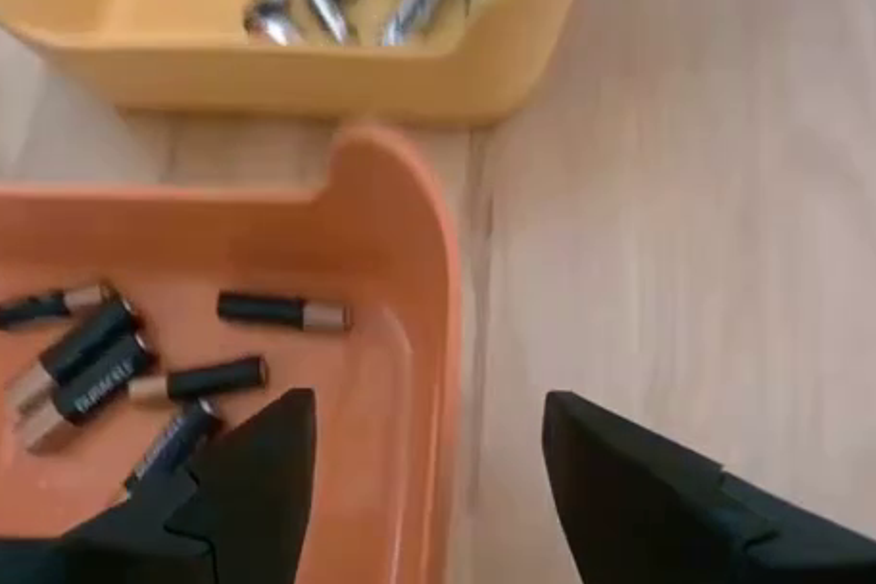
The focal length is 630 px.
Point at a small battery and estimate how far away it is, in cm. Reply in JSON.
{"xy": [75, 404], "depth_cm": 19.3}
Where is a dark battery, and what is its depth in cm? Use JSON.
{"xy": [72, 354], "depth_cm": 19.7}
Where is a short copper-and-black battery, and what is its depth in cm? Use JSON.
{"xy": [62, 302], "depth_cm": 20.3}
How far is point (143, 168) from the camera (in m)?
0.23
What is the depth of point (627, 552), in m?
0.08
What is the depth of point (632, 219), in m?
0.19
